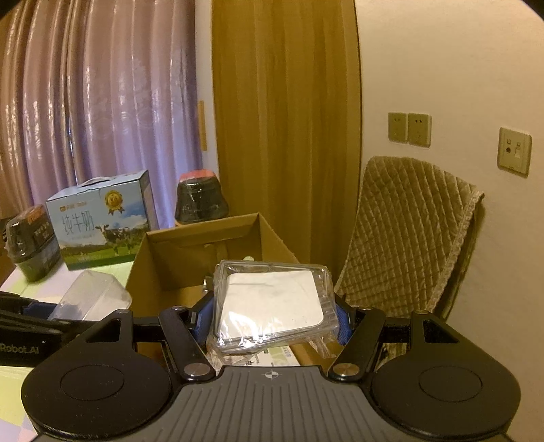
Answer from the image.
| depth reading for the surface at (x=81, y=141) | 113cm |
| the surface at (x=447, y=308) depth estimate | 55cm |
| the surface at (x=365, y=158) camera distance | 83cm |
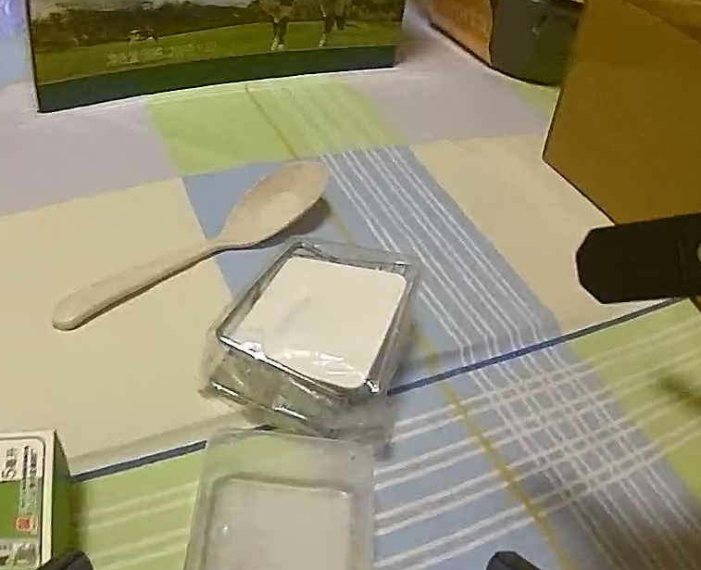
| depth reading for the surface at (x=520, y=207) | 40cm |
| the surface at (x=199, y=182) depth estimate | 37cm |
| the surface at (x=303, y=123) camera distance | 44cm |
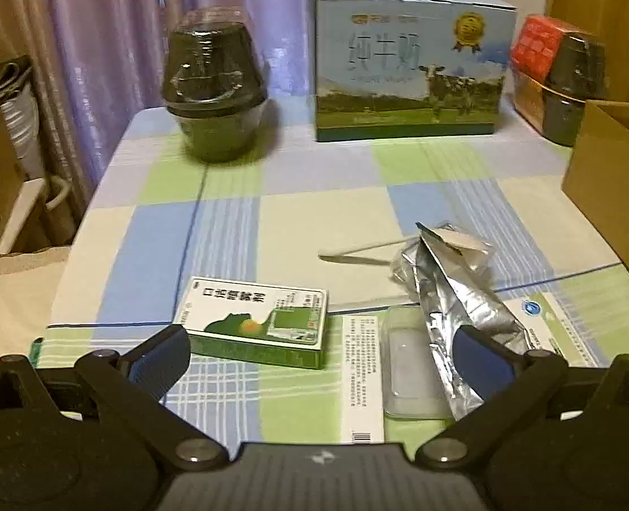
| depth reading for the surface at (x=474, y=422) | 7cm |
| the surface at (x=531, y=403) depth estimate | 7cm |
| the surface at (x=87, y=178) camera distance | 149cm |
